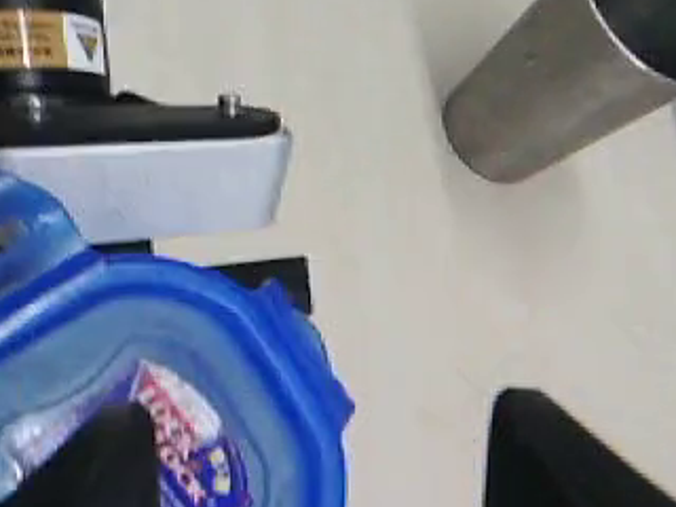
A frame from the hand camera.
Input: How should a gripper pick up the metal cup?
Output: Grip it gently around its smooth sides, keeping it level in case there is something inside.
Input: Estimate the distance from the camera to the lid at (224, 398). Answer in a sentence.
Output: It's roughly 21.1 cm from the lens.
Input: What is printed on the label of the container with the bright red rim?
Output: The container's rim is blue, not red, and its label includes the word "LOCK".
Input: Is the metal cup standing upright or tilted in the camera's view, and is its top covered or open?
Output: It appears tilted in the view, and its top is open.
